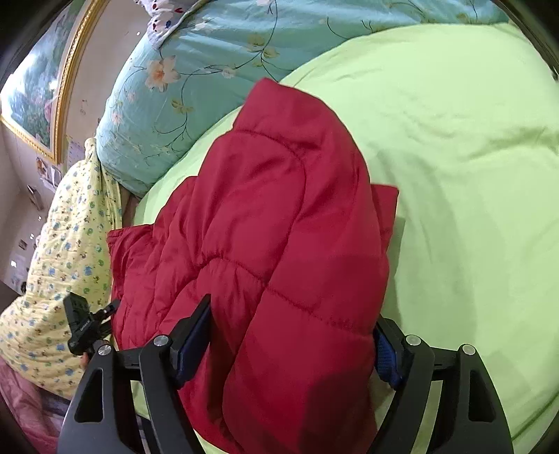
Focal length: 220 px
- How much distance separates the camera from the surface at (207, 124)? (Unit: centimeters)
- 50.5 centimeters
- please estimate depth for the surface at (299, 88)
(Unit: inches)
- 13.6 inches
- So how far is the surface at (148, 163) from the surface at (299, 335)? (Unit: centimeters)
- 80.5 centimeters
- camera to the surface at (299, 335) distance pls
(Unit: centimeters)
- 8.2 centimeters
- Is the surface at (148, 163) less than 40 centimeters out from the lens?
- Nope
